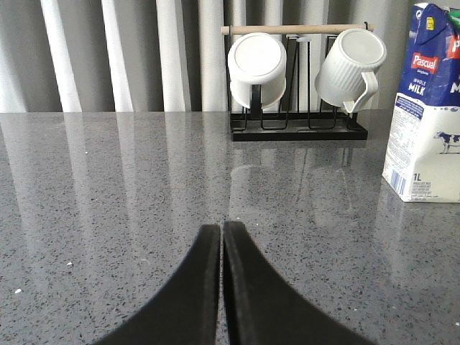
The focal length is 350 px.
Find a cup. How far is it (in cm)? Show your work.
Position in the image: (346, 82)
Edge pixels: (326, 56), (376, 81)
Span in pixels = √((376 − 326)² + (81 − 56)²) = 56 px
True span ≈ 8.5 cm
Depth = focal length × true span ÷ span in pixels = 350 × 8.5 ÷ 56 = 53.1 cm
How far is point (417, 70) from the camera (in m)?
0.369
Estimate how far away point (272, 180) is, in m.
0.442
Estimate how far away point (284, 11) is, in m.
0.706
